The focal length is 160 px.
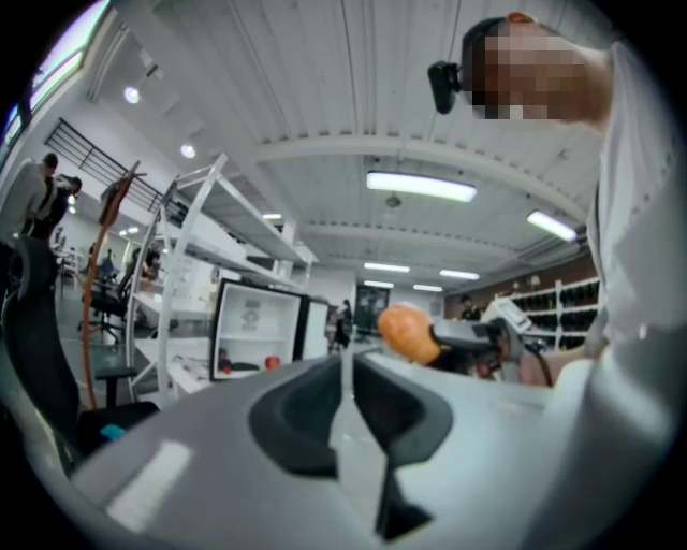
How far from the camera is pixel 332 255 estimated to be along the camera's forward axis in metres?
5.109

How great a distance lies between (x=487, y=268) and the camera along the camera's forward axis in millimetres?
3931

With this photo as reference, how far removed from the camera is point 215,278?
3.343 metres

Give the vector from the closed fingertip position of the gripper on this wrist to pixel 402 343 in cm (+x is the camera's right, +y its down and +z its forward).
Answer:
(6.0, 2.9, 7.0)

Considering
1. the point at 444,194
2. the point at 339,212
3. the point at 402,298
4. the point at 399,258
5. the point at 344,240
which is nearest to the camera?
the point at 444,194

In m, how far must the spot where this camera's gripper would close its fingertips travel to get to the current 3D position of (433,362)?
0.161

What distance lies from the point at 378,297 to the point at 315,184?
439.6cm

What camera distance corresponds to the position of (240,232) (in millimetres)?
1606

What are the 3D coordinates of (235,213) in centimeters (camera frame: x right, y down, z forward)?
(-93.0, -52.3, 116.5)

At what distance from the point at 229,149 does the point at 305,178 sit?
1058 mm

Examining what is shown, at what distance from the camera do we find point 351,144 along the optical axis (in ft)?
4.277

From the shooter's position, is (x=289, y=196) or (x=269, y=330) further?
(x=289, y=196)

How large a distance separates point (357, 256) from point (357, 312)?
201.1cm

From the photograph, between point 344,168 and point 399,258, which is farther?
point 399,258

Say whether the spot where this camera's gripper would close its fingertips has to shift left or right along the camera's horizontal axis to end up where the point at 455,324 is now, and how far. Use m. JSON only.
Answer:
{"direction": "right", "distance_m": 0.128}

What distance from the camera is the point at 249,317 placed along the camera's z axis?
31.93 inches

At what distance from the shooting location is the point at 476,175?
1.456 m

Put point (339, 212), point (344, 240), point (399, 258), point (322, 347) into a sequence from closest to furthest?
point (322, 347) → point (339, 212) → point (344, 240) → point (399, 258)

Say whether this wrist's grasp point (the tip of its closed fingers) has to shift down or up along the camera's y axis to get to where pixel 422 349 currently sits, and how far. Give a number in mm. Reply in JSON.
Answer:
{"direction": "down", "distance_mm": 36}

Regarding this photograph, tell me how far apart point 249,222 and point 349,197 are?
1.576 metres

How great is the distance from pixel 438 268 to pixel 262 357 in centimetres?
515.2

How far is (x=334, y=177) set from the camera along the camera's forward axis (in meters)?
1.990

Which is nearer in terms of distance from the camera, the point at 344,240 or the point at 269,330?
the point at 269,330

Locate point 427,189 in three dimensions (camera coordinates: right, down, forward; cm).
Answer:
(87.1, -90.5, 148.6)

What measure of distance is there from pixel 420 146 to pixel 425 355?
180.8 cm

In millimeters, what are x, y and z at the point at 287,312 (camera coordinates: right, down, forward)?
(-334, 213, 881)

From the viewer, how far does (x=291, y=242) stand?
8.734 feet
